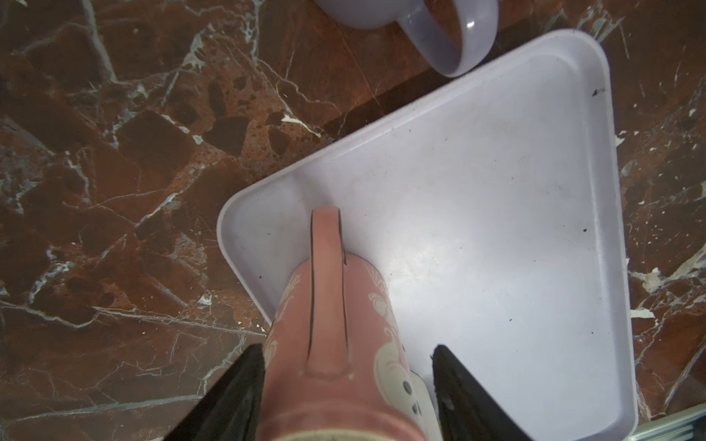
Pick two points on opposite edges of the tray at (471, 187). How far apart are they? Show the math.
Physical span ≈ 28.8 cm
Edge pixels: (231, 267), (622, 232)
Span in pixels = √((622 - 231)² + (267 - 232)²) = 393 px
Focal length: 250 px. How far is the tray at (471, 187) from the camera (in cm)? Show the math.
Depth = focal length · physical span / span in pixels = 250 · 28.8 / 393 = 18.3 cm
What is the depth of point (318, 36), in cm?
15.0
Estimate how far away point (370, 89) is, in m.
0.160
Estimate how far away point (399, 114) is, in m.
0.153
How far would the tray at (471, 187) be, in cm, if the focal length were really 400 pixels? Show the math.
Depth = focal length · physical span / span in pixels = 400 · 28.8 / 393 = 29.3 cm
